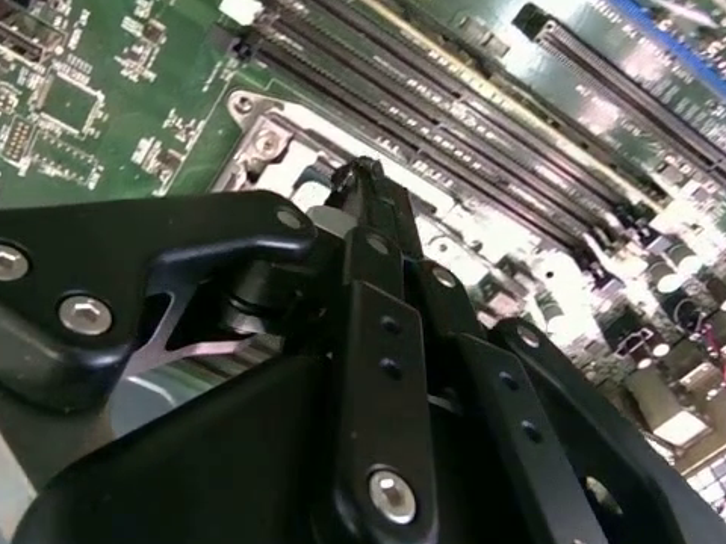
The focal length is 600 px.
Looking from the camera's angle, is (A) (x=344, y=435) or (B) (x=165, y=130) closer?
(A) (x=344, y=435)

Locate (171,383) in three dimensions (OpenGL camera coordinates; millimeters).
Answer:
(-80, -46, -247)

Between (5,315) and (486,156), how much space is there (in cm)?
15.8

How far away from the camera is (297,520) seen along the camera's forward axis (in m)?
0.067

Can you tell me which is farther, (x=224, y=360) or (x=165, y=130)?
(x=224, y=360)

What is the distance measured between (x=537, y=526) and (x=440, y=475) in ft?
0.049

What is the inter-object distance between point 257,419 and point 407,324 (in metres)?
0.032

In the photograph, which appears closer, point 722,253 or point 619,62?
point 619,62

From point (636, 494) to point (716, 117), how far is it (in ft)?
0.484

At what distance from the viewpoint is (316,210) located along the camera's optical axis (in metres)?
0.134

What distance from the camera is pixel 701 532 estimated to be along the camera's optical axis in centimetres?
9.0

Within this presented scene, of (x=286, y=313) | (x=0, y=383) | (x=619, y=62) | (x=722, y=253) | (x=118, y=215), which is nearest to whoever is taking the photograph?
(x=0, y=383)

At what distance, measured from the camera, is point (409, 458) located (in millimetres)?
72

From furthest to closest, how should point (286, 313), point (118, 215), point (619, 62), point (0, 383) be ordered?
point (619, 62) → point (286, 313) → point (118, 215) → point (0, 383)

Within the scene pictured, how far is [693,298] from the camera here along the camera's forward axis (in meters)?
0.238

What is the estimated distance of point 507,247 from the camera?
220 mm

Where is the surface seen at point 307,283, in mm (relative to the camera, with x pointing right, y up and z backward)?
(-11, -2, -113)

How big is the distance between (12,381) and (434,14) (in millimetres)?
148

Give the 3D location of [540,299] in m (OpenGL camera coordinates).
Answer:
(0.068, -0.011, -0.235)

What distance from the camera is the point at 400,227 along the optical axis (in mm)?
141

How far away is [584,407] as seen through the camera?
109mm

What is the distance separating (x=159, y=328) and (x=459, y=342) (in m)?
0.050

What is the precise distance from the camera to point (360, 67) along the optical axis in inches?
6.90
